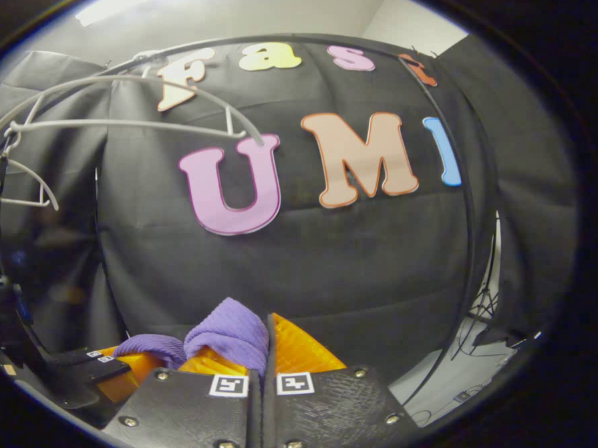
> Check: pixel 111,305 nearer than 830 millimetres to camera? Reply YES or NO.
YES.
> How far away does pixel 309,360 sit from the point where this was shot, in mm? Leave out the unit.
84
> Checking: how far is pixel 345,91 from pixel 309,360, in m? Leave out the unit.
0.798
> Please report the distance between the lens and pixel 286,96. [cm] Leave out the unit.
56.9
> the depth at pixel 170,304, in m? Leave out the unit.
0.500
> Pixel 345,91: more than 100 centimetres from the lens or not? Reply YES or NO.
NO.
